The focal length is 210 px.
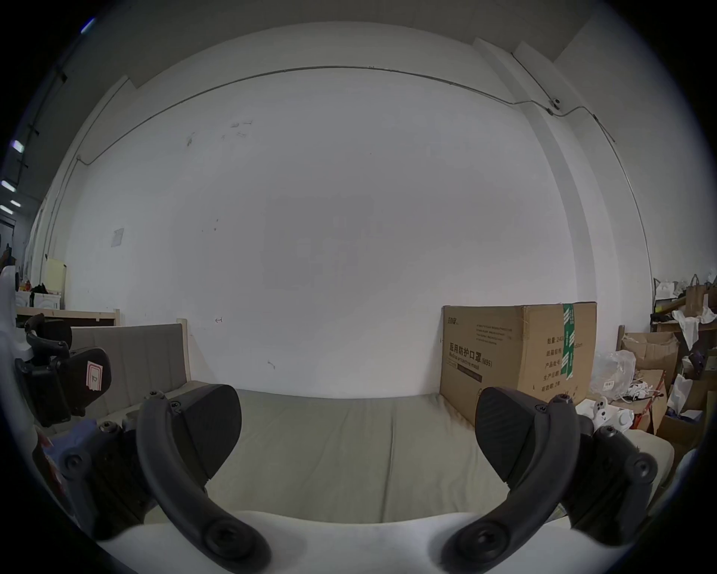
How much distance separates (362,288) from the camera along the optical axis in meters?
1.084

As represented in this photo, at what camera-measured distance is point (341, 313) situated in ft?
3.504

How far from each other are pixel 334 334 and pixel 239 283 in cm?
60.4

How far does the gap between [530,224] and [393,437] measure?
1.566 m

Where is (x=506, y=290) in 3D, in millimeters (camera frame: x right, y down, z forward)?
(908, 17, 1103)

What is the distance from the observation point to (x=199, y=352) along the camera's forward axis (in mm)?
1008

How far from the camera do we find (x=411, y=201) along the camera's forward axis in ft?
3.725

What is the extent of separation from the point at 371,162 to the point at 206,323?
4.535 ft

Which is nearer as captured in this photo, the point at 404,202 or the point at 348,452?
the point at 348,452

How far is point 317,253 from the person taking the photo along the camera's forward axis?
1091 mm

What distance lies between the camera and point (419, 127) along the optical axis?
3.916ft

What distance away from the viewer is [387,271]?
1.097 metres

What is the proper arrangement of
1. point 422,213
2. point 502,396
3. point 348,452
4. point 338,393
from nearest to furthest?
point 502,396 < point 348,452 < point 338,393 < point 422,213

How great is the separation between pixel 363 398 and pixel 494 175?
5.494 ft

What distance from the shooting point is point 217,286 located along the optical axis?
105.3cm

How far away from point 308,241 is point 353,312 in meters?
0.449

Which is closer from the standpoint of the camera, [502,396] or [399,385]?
[502,396]

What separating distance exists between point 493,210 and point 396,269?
31.11 inches

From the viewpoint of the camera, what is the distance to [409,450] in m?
0.554

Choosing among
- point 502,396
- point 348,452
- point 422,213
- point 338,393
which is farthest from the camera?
point 422,213

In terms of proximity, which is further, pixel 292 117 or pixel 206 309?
pixel 292 117

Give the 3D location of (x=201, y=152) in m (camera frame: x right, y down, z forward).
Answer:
(-1.234, -1.059, 1.135)

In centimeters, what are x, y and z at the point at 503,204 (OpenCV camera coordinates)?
(97.9, -56.4, 115.0)
